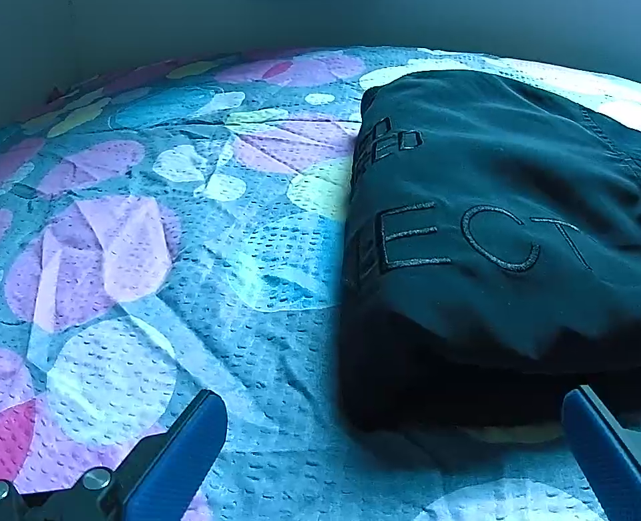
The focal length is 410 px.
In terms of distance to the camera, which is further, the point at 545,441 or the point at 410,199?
the point at 410,199

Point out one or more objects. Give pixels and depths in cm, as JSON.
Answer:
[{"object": "black garment", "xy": [529, 244], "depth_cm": 16.1}, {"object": "flowered bedspread", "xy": [127, 278], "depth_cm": 26.7}]

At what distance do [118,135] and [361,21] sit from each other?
554mm

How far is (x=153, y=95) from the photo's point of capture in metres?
0.61

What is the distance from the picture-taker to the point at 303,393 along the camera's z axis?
18.5 cm

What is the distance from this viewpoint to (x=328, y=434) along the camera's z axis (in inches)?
6.57

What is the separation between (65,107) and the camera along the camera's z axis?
0.71 m

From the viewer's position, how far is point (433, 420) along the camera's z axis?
0.17 meters

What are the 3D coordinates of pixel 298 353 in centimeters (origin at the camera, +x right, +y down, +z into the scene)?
(-1.2, 4.6, 20.4)

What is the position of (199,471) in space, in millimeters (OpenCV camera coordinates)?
(-32, 52, 92)

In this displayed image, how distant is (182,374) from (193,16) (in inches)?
37.23

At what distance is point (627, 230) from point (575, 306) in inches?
3.29

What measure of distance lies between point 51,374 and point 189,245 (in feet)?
0.43

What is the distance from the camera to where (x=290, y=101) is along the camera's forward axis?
1.596 feet

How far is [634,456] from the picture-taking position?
0.06m

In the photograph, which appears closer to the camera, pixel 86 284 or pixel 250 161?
pixel 86 284

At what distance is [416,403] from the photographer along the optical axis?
0.17 metres

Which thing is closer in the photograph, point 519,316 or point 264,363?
point 519,316
